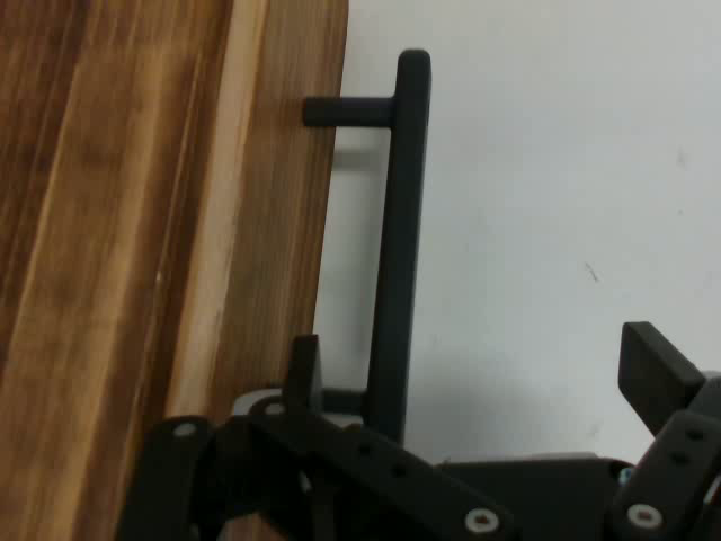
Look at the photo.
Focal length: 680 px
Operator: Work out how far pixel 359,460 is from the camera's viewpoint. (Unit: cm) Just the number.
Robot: 11.2
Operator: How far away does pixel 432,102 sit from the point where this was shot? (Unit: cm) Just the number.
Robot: 35.8
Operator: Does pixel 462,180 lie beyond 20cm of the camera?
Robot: yes
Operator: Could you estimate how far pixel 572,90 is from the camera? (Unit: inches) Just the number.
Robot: 13.5
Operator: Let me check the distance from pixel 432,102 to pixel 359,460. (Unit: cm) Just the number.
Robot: 27.6
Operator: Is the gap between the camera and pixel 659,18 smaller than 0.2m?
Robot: no
